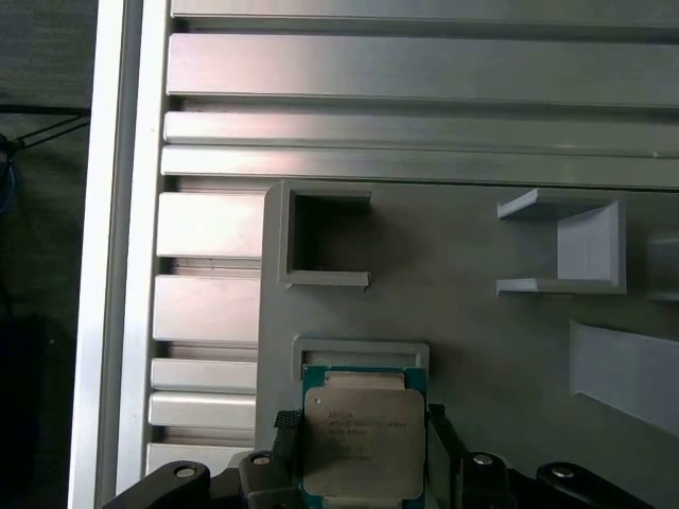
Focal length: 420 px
Relative to the camera, the cpu at (364, 443) sits at a depth of 5.7 in.
Point (56, 69) is at a depth of 43.8 in.
From where the picture was taken, point (66, 226) is about 42.8 in away.
